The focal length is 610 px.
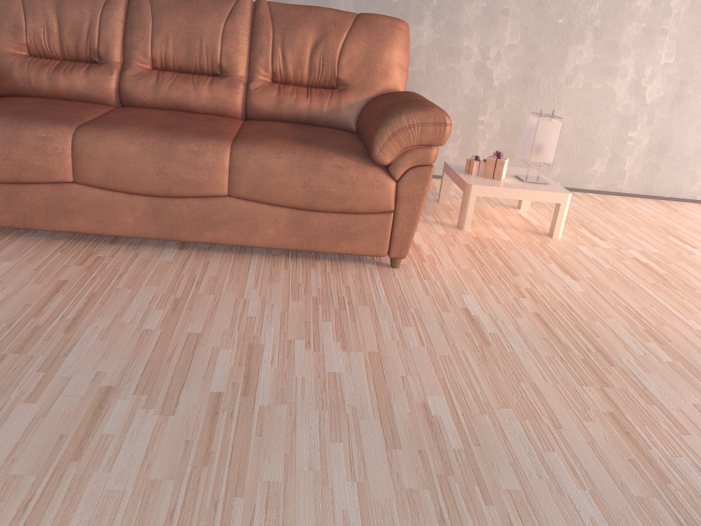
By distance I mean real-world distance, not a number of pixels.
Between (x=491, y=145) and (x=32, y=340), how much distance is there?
3.18 meters

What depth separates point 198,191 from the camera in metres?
2.26

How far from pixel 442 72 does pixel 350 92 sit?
1.27 metres

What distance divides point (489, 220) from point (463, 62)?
118cm

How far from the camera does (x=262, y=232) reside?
235 centimetres

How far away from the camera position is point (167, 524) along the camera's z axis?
1.13 meters

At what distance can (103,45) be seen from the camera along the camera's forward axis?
270 cm

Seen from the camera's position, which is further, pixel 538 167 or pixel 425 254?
pixel 538 167

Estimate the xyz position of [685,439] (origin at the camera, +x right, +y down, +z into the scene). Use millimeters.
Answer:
(871, 458, 1577)

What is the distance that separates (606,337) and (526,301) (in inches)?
12.6

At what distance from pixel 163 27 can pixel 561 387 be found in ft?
7.31

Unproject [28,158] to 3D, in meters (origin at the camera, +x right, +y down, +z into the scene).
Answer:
(-1.15, -0.37, 2.16)

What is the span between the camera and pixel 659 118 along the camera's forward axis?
409cm

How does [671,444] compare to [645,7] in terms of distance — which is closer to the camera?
[671,444]

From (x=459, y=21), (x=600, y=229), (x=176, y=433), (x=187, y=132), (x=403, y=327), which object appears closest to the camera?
(x=176, y=433)

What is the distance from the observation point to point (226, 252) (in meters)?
2.43

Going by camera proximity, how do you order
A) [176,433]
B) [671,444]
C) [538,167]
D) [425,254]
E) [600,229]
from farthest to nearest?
[538,167] > [600,229] > [425,254] > [671,444] > [176,433]

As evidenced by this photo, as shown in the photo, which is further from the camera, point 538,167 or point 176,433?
point 538,167

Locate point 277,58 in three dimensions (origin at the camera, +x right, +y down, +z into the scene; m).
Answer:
(-0.33, -0.93, 2.78)

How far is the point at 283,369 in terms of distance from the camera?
1.67 metres

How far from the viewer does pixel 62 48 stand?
271 centimetres

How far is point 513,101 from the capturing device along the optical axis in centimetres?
397

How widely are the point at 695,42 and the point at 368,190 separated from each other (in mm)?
2936
